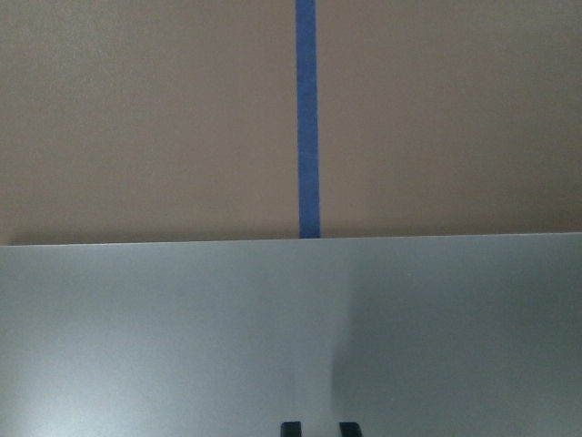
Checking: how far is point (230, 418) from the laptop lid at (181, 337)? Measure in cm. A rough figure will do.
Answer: Looks like 4 centimeters.
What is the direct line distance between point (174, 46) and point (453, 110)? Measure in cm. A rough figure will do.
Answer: Close to 14 centimeters.
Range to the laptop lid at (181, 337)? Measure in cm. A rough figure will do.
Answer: Roughly 19 centimeters from the viewpoint.
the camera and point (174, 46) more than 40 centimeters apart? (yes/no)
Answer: No.
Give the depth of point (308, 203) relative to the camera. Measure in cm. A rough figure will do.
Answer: I'd say 20 centimeters.
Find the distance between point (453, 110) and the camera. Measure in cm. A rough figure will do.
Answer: It's 20 centimeters away.
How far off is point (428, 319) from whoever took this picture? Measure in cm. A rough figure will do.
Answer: About 19 centimeters from the camera.
